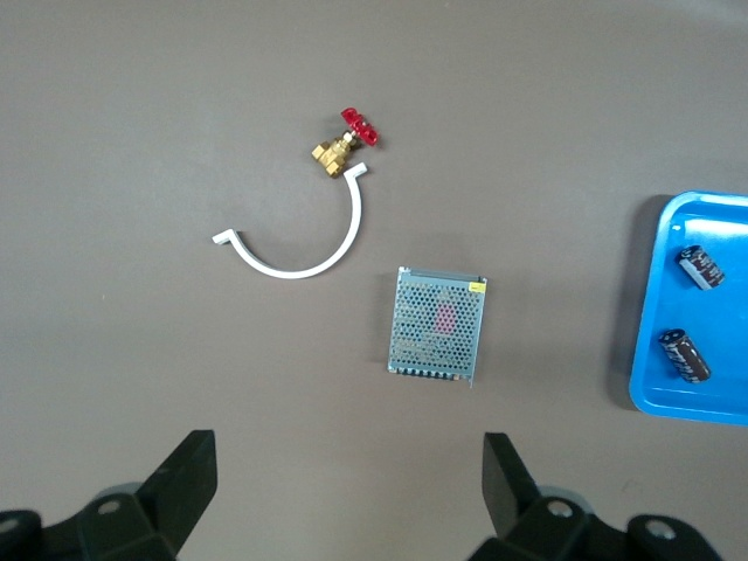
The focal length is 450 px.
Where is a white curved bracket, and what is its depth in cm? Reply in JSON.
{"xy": [229, 236], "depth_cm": 52.8}
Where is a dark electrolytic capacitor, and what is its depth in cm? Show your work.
Location: (681, 351)
Edges: (668, 331), (701, 381)
Size in the image = √((701 − 668)² + (381 − 331)²) = 60 px
Real size ≈ 6.7 cm
Depth = focal length × real size ÷ size in the image = 450 × 6.7 ÷ 60 = 50.2 cm
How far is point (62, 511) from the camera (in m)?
0.60
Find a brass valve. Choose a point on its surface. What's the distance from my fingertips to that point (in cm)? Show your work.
Where the fingertips would meet: pixel (349, 456), depth ≈ 16.4 cm
Brass valve: pixel (331, 154), depth ≈ 51.5 cm
Ahead = object depth − fingertip depth = 51.5 − 16.4 = 35.1 cm
Right of the fingertips ≈ -4.2 cm
Down from the fingertips ≈ -21.1 cm
Straight-line distance = √(ahead² + right² + down²) = √(35.1² + (-4.2)² + (-21.1)²) = 41.2 cm
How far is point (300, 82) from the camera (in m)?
0.53
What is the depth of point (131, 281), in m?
0.56
